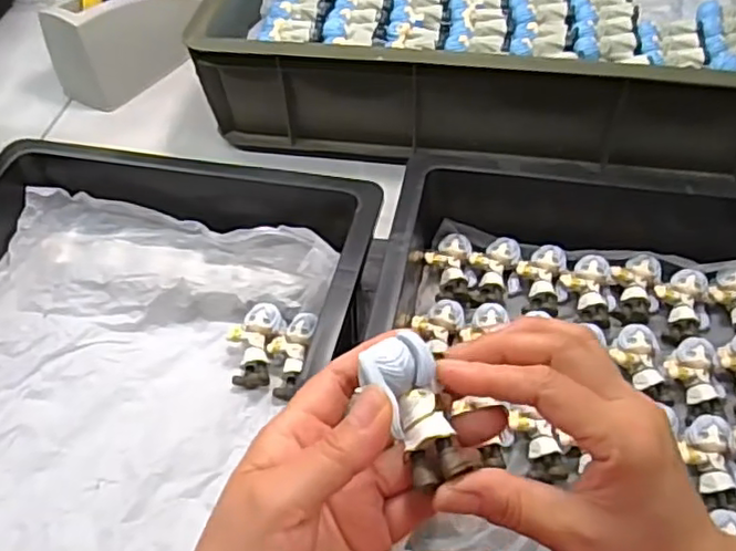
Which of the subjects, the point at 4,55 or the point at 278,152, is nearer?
the point at 278,152

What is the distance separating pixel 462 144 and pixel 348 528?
1.421ft

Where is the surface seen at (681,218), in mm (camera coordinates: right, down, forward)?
(244, -45, 522)

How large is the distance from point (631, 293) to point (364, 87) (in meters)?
0.281

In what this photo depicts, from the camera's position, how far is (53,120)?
69.5 centimetres

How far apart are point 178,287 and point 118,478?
5.51 inches

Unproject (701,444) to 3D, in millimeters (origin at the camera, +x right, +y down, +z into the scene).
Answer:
(210, 106, 426)

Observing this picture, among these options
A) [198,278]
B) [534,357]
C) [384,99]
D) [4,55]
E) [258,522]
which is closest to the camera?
[258,522]

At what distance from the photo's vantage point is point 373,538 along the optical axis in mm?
269

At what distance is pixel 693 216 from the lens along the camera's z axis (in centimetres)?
51.8

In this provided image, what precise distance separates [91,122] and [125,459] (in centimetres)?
38.2

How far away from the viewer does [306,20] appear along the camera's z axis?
655 mm

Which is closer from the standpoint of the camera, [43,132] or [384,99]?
[384,99]

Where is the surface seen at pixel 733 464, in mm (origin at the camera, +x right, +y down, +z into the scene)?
(231, 119, 427)

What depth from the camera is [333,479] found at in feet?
0.789

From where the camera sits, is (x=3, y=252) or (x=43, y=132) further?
(x=43, y=132)

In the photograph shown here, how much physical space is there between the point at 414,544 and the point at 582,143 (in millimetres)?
368

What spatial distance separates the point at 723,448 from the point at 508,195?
10.02 inches

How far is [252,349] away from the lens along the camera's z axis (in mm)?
485

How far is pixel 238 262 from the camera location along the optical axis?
1.727 feet

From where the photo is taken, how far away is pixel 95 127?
0.681 metres

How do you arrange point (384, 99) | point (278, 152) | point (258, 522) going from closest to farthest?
point (258, 522)
point (384, 99)
point (278, 152)

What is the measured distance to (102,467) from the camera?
0.444 meters
